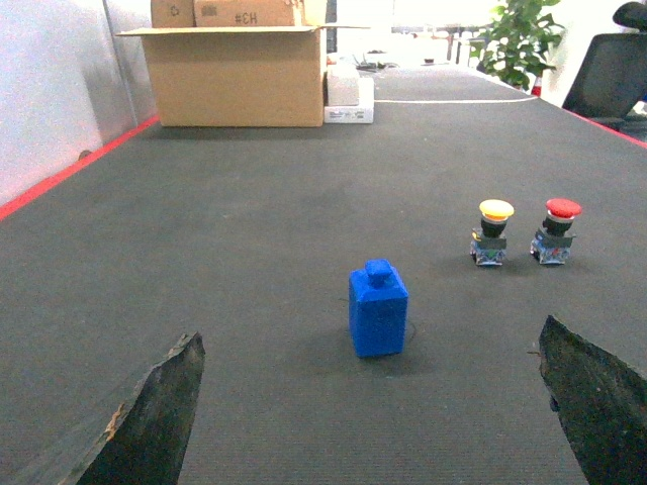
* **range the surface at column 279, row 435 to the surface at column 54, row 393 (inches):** 8
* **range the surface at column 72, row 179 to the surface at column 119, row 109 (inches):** 14
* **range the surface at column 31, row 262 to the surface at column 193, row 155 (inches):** 18
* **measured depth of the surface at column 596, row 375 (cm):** 8
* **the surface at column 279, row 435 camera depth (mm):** 326
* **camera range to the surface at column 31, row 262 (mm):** 553
